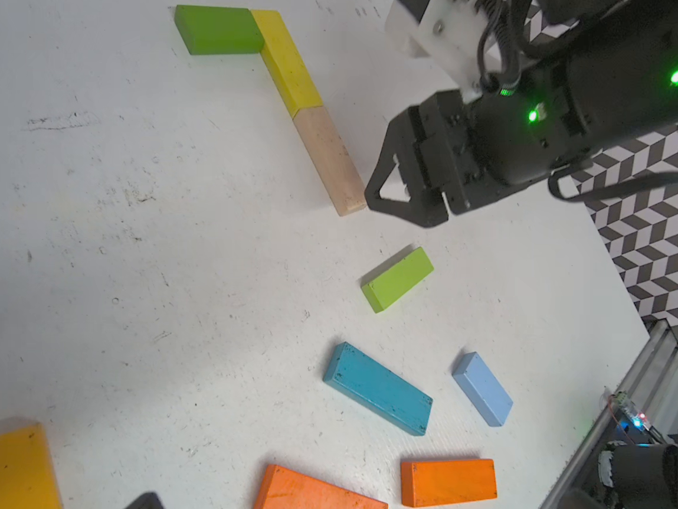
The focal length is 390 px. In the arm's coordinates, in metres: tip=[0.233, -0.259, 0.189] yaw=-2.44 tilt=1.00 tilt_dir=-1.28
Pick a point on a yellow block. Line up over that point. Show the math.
Yellow block: pixel (287, 62)
Where the gripper would land: (188, 477)
Gap right in the picture ≈ 0.033 m
Gap up in the picture ≈ 0.305 m
Picture right, in the arm's axes = (cos(yaw), sin(yaw)) = (cos(-2.44), sin(-2.44)) = (-0.764, -0.645)
Picture up, in the arm's axes = (-sin(yaw), cos(yaw)) = (0.645, -0.764)
Move = gap right * picture right + gap up * picture up = 0.033 * (-0.764, -0.645) + 0.305 * (0.645, -0.764) = (0.172, -0.254) m
Goal = tip + move = (0.233, -0.259) + (0.172, -0.254) = (0.405, -0.513) m
Distance to move = sqrt(0.172^2 + (-0.254)^2) = 0.307 m
Lined up before moving (within 0.02 m)? 0.307 >= 0.02, so no
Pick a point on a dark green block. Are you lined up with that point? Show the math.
Dark green block: pixel (219, 29)
Where the gripper would land: (188, 477)
Gap right in the picture ≈ -0.027 m (measured parallel to the ground, though from here the point appears right of the landing spot)
Gap up in the picture ≈ 0.301 m
Picture right, in the arm's axes = (cos(yaw), sin(yaw)) = (cos(-2.44), sin(-2.44)) = (-0.764, -0.645)
Picture up, in the arm's axes = (-sin(yaw), cos(yaw)) = (0.645, -0.764)
Move = gap right * picture right + gap up * picture up = -0.027 * (-0.764, -0.645) + 0.301 * (0.645, -0.764) = (0.215, -0.213) m
Goal = tip + move = (0.233, -0.259) + (0.215, -0.213) = (0.448, -0.472) m
Distance to move = sqrt(0.215^2 + (-0.213)^2) = 0.303 m
Lined up (within 0.02 m)? 0.303 >= 0.02, so no
